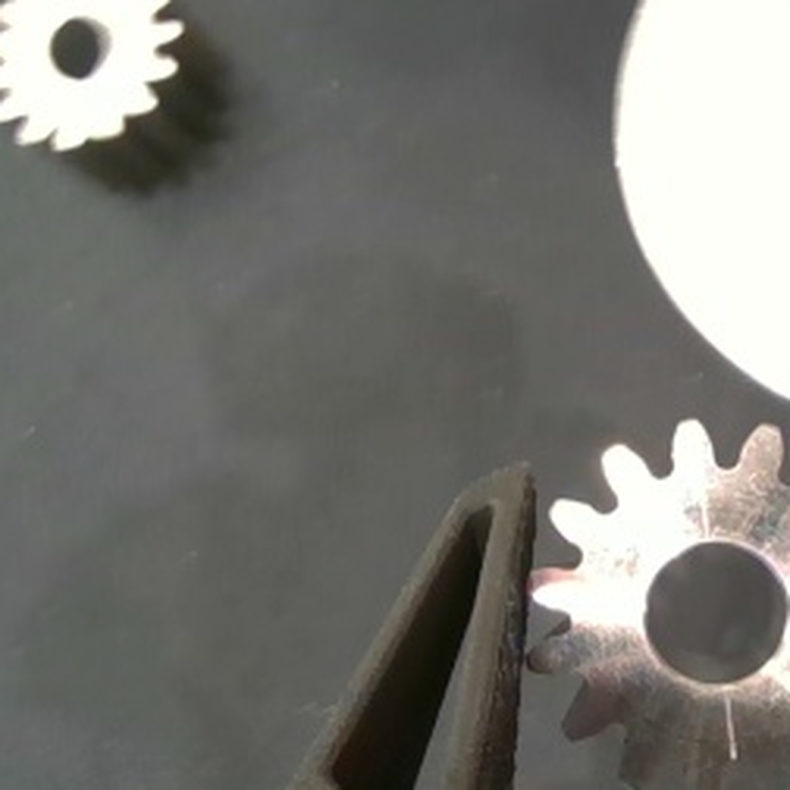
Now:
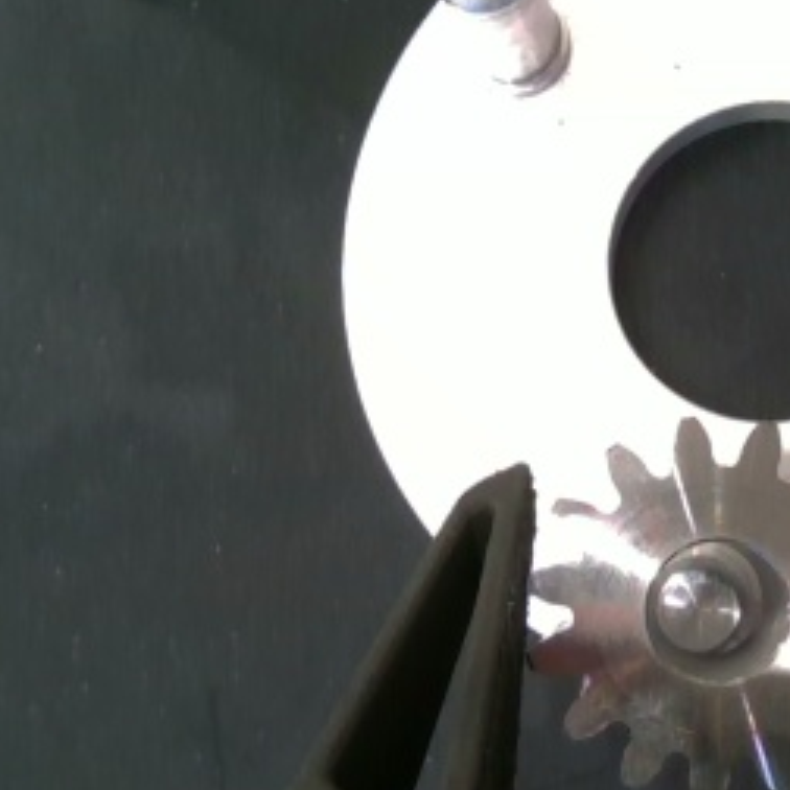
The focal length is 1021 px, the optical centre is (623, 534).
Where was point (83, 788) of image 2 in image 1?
[354, 471]
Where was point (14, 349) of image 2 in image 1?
[351, 123]
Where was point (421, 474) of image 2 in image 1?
[673, 242]
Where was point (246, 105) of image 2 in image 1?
out of view
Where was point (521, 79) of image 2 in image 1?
out of view
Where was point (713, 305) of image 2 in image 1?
out of view
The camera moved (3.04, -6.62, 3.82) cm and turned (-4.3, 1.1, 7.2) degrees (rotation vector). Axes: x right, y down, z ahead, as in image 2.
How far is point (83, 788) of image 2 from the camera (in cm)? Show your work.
Match in image 1: (354, 471)
Lens distortion: small
Corrected for the turn = (354, 471) rotated by (4.3, -1.1, -7.2) degrees = (321, 429)
Shift in y = 429 - 788 = -359 px
Pixels from centre = 429 - 534 = -105 px
Depth = (focal length * move down - pixels from centre * move ahead) / shift = (1021 * (-6.62) - (-105) * 3.82) / (-359) = (-6759.02 - (-401.1)) / (-359) = -6357.92 / (-359) = 17.7 cm
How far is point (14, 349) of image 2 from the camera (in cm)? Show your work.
Match in image 1: (351, 123)
Lens distortion: small
Corrected for the turn = (351, 123) rotated by (4.3, -1.1, -7.2) degrees = (264, 69)
Shift in y = 69 - 349 = -280 px
Pixels from centre = 69 - 534 = -465 px
Depth = (focal length * move down - pixels from centre * move ahead) / shift = (1021 * (-6.62) - (-465) * 3.82) / (-280) = (-6759.02 - (-1776.3)) / (-280) = -4982.72 / (-280) = 17.8 cm
